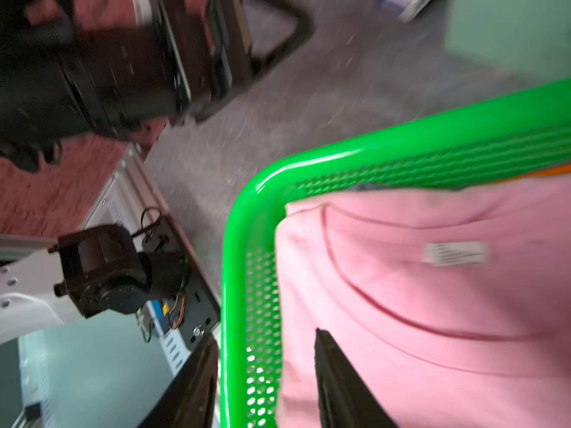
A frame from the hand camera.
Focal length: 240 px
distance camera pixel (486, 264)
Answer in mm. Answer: Roughly 168 millimeters
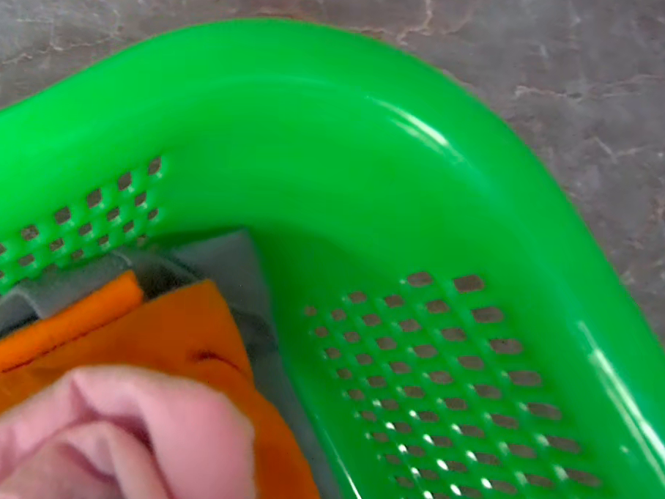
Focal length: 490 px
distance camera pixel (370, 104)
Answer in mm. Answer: Roughly 106 millimeters
